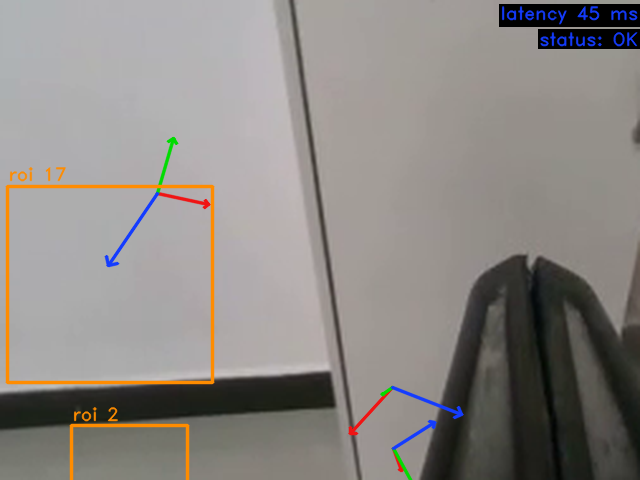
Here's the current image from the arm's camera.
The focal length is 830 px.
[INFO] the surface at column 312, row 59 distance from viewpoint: 58.8 cm
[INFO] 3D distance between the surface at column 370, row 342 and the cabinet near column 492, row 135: 24.5 cm
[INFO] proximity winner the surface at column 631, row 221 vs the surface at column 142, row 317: the surface at column 631, row 221
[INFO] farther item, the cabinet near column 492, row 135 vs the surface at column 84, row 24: the surface at column 84, row 24
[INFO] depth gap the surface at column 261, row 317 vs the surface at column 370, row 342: 42.4 cm
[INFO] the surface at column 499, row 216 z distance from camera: 68.0 cm
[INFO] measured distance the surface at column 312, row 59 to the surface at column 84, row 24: 42.8 cm
